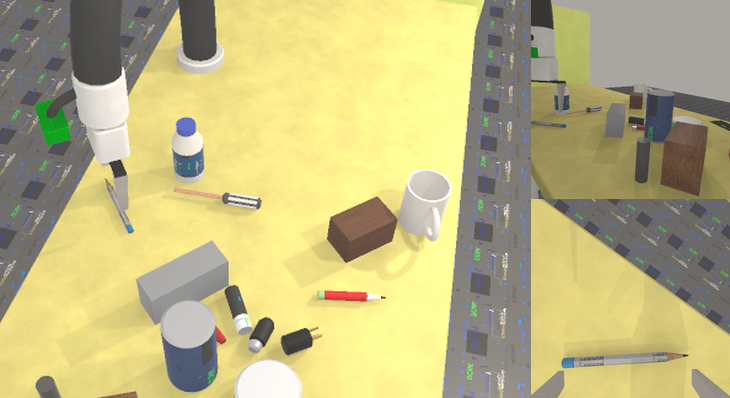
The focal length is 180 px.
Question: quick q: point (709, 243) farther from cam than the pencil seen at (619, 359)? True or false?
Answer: true

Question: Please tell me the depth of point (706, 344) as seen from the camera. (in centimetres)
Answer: 18.3 cm

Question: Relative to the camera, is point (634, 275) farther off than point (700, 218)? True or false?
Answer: false

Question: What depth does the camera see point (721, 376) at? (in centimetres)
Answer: 18.4 cm

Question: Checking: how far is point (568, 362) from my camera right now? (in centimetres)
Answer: 17.4 cm

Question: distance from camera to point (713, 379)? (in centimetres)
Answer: 18.4 cm

